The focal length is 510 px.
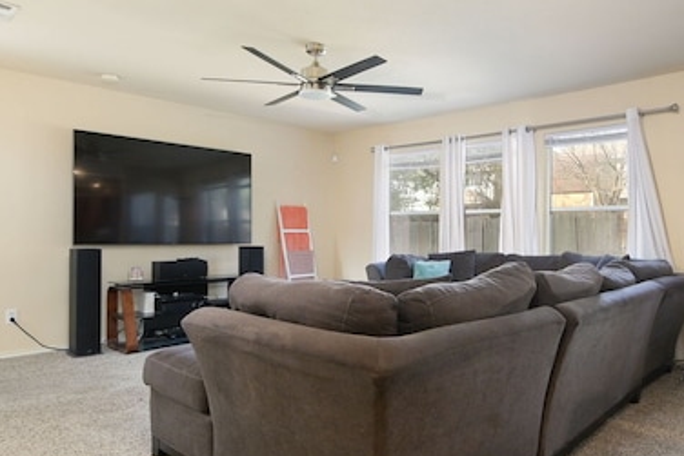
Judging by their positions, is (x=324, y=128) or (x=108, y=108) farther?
(x=324, y=128)

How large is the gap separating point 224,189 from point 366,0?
3.18 meters

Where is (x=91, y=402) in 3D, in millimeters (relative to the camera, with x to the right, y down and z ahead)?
(-1532, 1085, 3351)

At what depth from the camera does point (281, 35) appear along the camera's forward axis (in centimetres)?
353

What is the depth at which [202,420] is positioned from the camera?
6.99 feet

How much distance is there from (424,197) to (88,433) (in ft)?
13.7

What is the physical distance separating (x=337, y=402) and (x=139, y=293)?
402cm

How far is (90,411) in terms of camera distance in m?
3.19

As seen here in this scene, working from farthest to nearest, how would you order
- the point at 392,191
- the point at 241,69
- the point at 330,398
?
the point at 392,191 > the point at 241,69 > the point at 330,398

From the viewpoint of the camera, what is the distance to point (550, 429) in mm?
2091

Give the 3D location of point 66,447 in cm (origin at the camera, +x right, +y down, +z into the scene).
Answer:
(-134, 109, 268)

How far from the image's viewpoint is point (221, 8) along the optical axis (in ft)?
10.3

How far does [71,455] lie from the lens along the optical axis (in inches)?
102

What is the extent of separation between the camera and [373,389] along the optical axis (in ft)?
4.40

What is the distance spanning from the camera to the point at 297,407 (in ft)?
5.16

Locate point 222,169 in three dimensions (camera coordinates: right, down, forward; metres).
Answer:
(-1.25, -0.62, 5.65)

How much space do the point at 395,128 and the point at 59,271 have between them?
3.79 meters

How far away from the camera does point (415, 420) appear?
1.44 m

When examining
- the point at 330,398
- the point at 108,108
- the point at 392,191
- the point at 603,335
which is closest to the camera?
the point at 330,398

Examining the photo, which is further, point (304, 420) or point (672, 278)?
point (672, 278)

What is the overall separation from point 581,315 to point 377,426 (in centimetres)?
115

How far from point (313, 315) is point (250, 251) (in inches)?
168

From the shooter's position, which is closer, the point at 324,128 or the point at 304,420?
the point at 304,420
